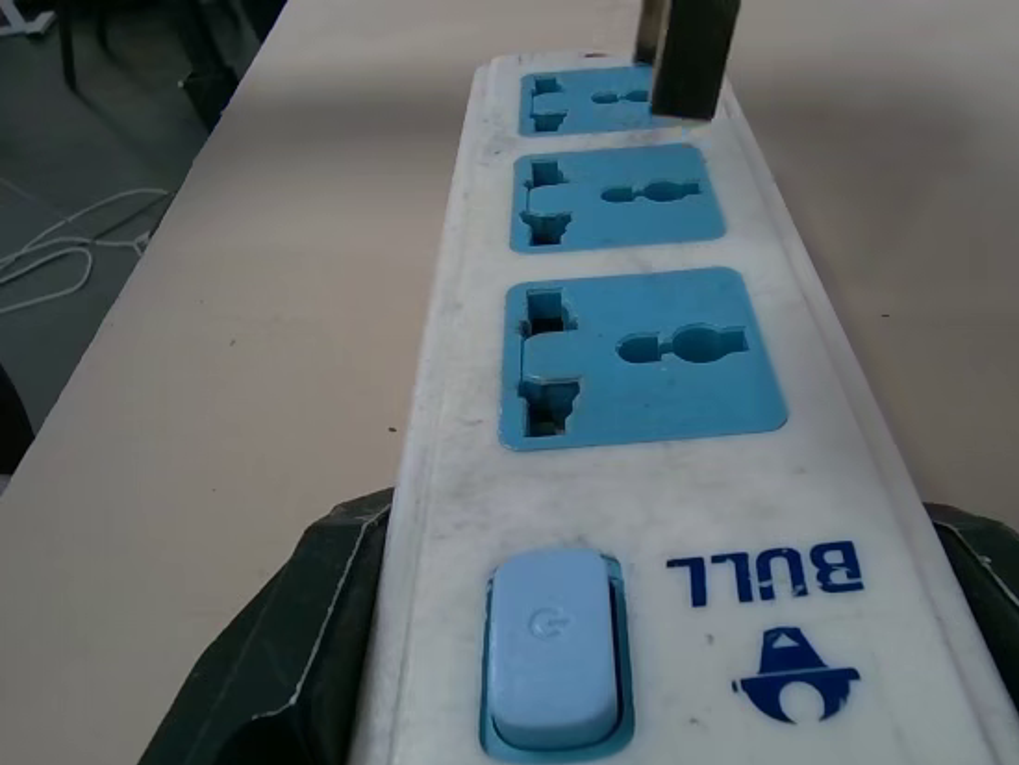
The depth of the power strip at pixel column 632, row 538 is 7.2 centimeters.
The pale blue switch at pixel column 549, row 652 has a width of 1.1 centimeters.
Along the camera's viewing axis, the pale blue switch at pixel column 549, row 652 is 6.3 centimeters out.
Physically, the pale blue switch at pixel column 549, row 652 is about 1.7 centimeters in length.
